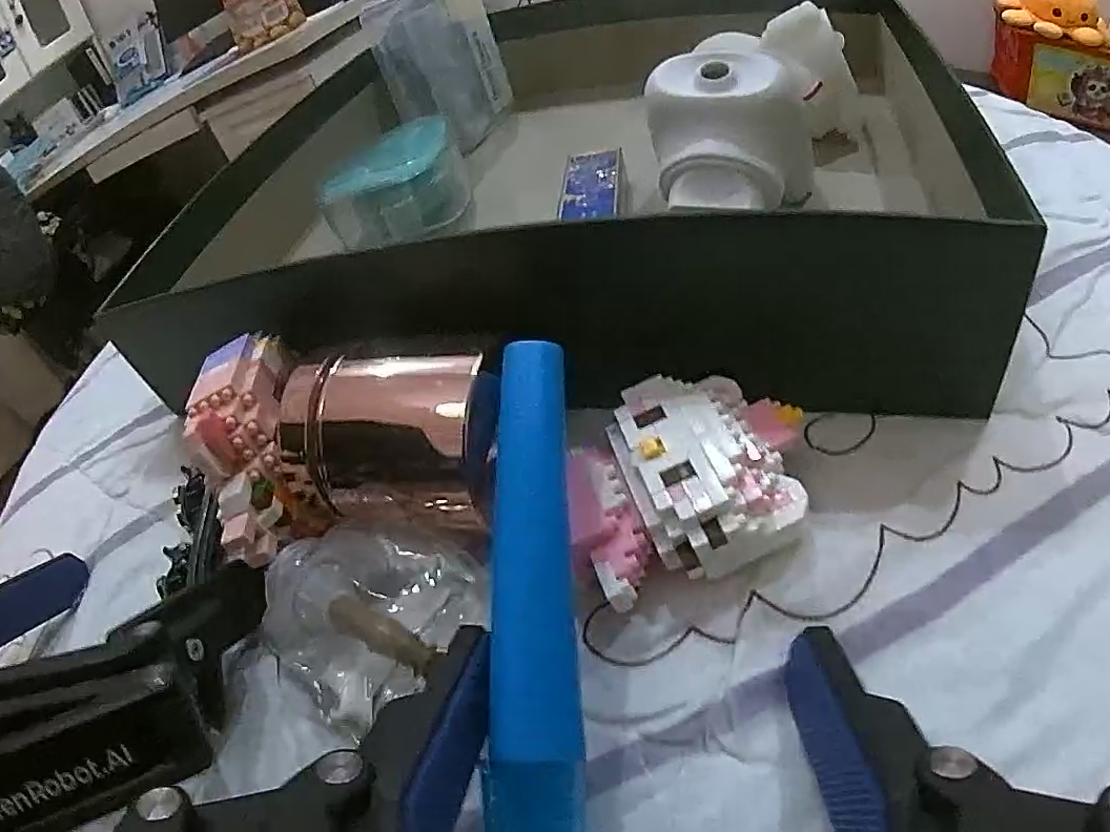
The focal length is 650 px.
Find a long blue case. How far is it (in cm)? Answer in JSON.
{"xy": [530, 602], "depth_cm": 10.0}
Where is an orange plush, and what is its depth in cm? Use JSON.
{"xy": [1062, 2], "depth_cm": 64.9}
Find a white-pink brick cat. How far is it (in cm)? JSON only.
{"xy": [702, 486], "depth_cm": 11.6}
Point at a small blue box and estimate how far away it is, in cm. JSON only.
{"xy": [591, 184], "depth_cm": 20.0}
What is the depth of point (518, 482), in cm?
11.1
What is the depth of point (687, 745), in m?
0.112
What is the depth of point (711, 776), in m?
0.108
